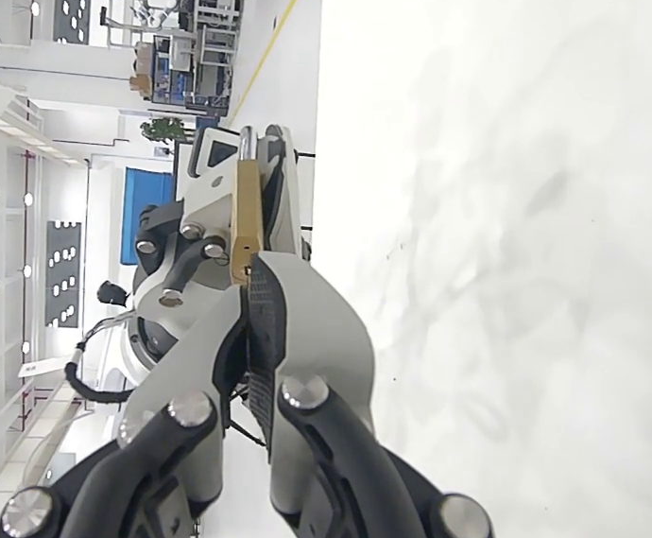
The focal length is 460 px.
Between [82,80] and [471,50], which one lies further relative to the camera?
[82,80]

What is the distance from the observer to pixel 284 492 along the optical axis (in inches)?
3.58

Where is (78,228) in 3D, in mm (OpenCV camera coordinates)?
(-3443, -608, 5998)

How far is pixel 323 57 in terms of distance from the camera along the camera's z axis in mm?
523

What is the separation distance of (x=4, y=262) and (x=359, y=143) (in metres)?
6.74

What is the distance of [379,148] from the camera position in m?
0.39

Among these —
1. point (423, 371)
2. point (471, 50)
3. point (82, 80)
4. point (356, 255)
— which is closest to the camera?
point (471, 50)

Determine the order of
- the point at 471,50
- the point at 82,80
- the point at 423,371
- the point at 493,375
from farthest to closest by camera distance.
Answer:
1. the point at 82,80
2. the point at 423,371
3. the point at 471,50
4. the point at 493,375

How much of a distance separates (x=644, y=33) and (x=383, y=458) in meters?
0.18

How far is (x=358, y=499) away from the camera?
0.07 metres

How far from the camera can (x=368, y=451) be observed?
0.254 ft

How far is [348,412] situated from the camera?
84 mm

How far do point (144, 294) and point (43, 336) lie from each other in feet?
22.96

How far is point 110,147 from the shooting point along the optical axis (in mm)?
6013

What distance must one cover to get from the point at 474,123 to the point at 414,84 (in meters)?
0.08

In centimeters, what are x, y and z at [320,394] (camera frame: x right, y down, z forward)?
(0.0, 2.3, 8.5)

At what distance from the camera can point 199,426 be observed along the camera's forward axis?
0.08 meters

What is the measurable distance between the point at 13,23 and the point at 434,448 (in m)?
7.20

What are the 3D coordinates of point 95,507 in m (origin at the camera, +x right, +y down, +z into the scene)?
(-0.033, 0.036, 0.061)

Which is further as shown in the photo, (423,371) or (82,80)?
(82,80)

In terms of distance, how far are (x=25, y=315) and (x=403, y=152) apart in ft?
22.89

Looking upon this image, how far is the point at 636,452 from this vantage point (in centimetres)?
17.7

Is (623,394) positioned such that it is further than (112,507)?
Yes
